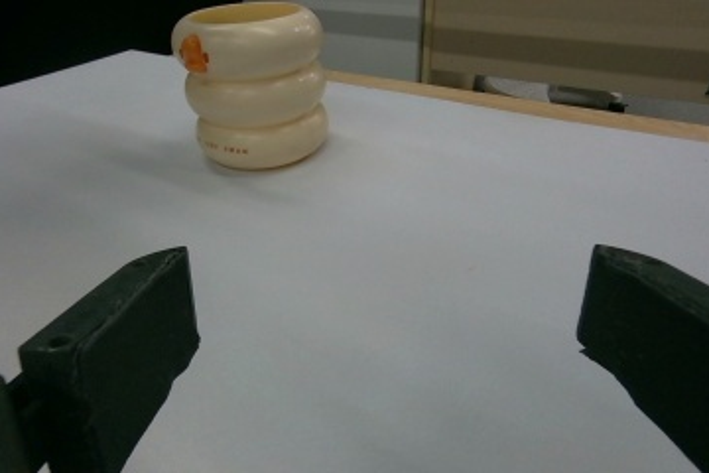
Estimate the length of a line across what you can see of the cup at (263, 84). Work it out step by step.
True size ≈ 9.7 cm
Edges: (185, 91), (325, 80)
Apparent size = √((325 − 185)² + (91 − 80)²) = 140 px
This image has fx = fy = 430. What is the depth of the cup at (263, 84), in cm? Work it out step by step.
Distance = focal length × true size / apparent size = 430 × 9.7 / 140 = 29.8 cm
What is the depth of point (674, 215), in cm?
25.2
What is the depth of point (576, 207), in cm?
26.3
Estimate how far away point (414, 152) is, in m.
0.332
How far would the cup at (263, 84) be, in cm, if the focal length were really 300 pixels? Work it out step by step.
Distance = focal length × true size / apparent size = 300 × 9.7 / 140 = 20.8 cm
